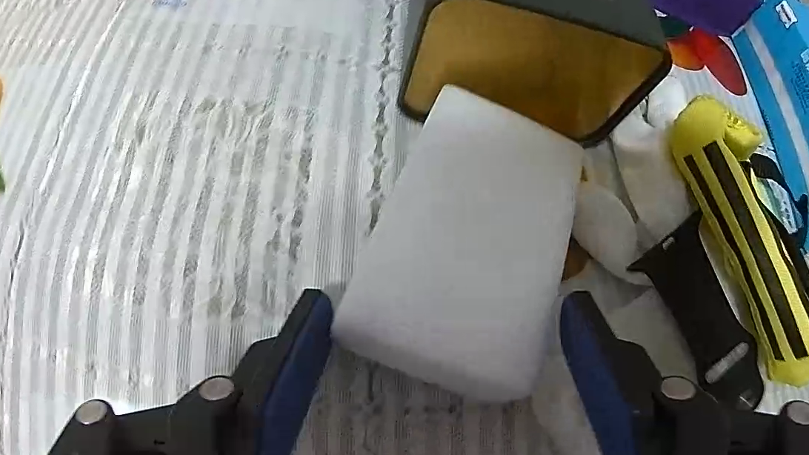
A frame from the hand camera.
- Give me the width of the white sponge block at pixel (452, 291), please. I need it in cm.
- 4.8 centimetres
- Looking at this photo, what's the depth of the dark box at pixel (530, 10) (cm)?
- 11.4 centimetres
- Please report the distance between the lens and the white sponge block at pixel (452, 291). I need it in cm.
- 10.5 centimetres
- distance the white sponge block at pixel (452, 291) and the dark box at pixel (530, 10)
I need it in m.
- 0.075 metres
